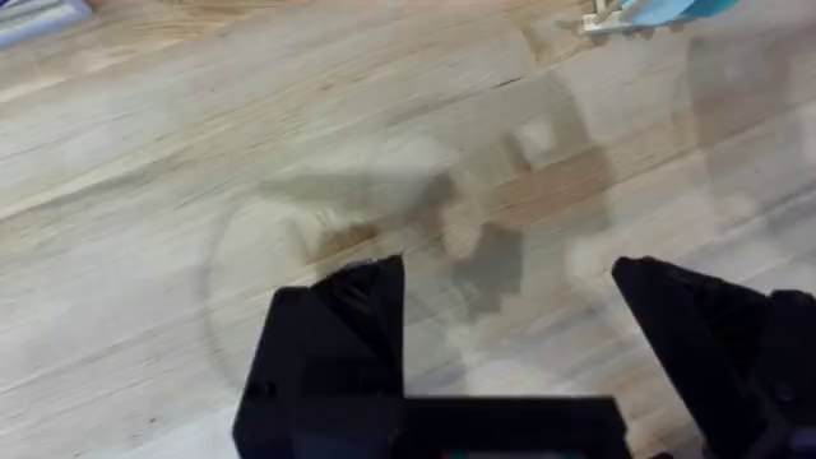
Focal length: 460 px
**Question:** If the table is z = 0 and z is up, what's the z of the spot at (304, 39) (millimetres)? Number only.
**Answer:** 0

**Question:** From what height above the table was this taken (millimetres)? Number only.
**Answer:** 440

